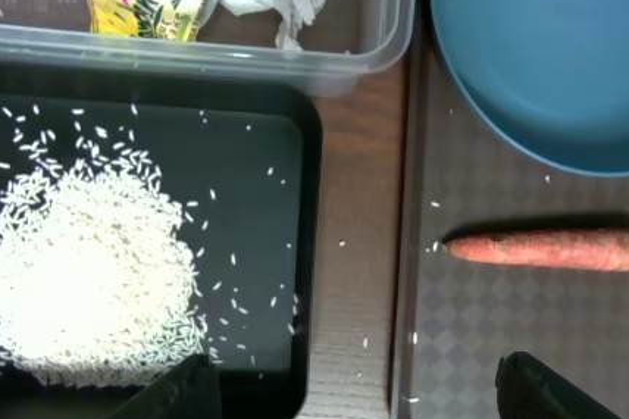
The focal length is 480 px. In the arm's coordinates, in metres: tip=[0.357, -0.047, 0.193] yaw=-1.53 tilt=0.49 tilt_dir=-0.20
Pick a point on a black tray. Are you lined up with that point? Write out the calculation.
Black tray: at (260, 133)
Going straight down, the gripper lands at: (312, 270)
Gap right in the picture ~ -0.032 m
Gap up in the picture ~ 0.082 m
Picture right, in the arm's axes = (cos(yaw), sin(yaw)) = (cos(-1.53), sin(-1.53)) = (0.041, -0.999)
Picture up, in the arm's axes = (-sin(yaw), cos(yaw)) = (0.999, 0.041)
Move = gap right * picture right + gap up * picture up = -0.032 * (0.041, -0.999) + 0.082 * (0.999, 0.041) = (0.081, 0.035) m
Target = tip + move = (0.357, -0.047) + (0.081, 0.035) = (0.438, -0.012) m
Length of the move = sqrt(0.081**2 + 0.035**2) = 0.088 m
Lined up (within 0.02 m)? 0.088 >= 0.02, so no
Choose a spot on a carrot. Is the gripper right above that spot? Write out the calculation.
Carrot: at (604, 250)
Going straight down, the gripper lands at: (312, 270)
Gap right in the picture ~ 0.174 m
Gap up in the picture ~ 0.014 m
Picture right, in the arm's axes = (cos(yaw), sin(yaw)) = (cos(-1.53), sin(-1.53)) = (0.041, -0.999)
Picture up, in the arm's axes = (-sin(yaw), cos(yaw)) = (0.999, 0.041)
Move = gap right * picture right + gap up * picture up = 0.174 * (0.041, -0.999) + 0.014 * (0.999, 0.041) = (0.021, -0.173) m
Target = tip + move = (0.357, -0.047) + (0.021, -0.173) = (0.378, -0.220) m
Length of the move = sqrt(0.021**2 + (-0.173)**2) = 0.174 m
Lined up (within 0.02 m)? 0.174 >= 0.02, so no
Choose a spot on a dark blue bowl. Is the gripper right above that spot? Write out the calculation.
Dark blue bowl: at (604, 37)
Going straight down, the gripper lands at: (312, 270)
Gap right in the picture ~ 0.188 m
Gap up in the picture ~ 0.151 m
Picture right, in the arm's axes = (cos(yaw), sin(yaw)) = (cos(-1.53), sin(-1.53)) = (0.041, -0.999)
Picture up, in the arm's axes = (-sin(yaw), cos(yaw)) = (0.999, 0.041)
Move = gap right * picture right + gap up * picture up = 0.188 * (0.041, -0.999) + 0.151 * (0.999, 0.041) = (0.159, -0.182) m
Target = tip + move = (0.357, -0.047) + (0.159, -0.182) = (0.516, -0.229) m
Length of the move = sqrt(0.159**2 + (-0.182)**2) = 0.242 m
Lined up (within 0.02 m)? 0.242 >= 0.02, so no
